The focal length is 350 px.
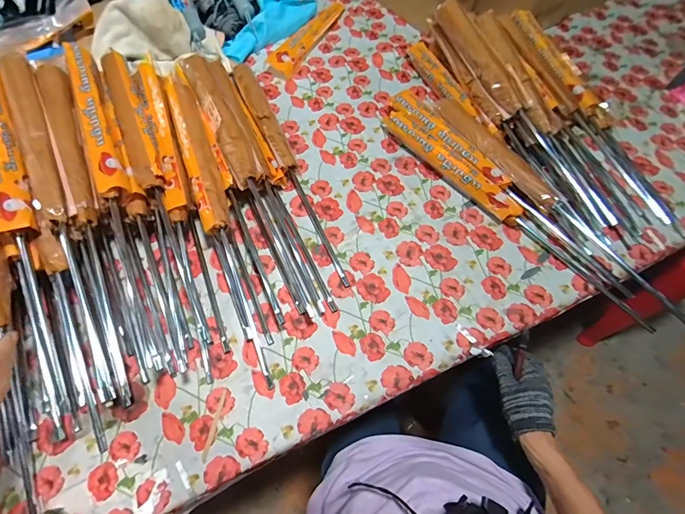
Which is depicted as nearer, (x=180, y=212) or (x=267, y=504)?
(x=180, y=212)

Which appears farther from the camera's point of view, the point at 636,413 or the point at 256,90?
the point at 636,413

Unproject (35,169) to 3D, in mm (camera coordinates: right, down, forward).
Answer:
(-458, -130, 499)

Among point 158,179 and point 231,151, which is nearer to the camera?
point 158,179

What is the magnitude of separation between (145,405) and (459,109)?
79.7 centimetres

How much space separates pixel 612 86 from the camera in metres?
0.90

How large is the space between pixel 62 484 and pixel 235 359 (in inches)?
10.16

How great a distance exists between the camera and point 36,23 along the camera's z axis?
71.9cm

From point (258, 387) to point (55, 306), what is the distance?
1.069ft

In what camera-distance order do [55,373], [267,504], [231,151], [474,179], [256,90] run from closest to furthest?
[55,373] → [231,151] → [474,179] → [256,90] → [267,504]

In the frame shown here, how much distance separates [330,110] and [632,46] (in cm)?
90.6

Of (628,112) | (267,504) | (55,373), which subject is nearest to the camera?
(55,373)

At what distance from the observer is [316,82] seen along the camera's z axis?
813 millimetres

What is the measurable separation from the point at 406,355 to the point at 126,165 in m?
0.54

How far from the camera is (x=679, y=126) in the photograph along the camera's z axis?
2.884ft

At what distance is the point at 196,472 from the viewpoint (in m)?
0.45

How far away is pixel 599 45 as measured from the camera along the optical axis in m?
0.95

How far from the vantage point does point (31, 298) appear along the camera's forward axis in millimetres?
488

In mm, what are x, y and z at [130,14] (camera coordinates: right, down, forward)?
(-463, -528, 733)

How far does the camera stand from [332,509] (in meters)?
0.52

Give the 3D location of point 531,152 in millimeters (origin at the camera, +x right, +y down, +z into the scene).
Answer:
(386, -215, 735)

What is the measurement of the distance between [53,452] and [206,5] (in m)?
0.94

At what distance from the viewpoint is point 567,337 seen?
4.618ft
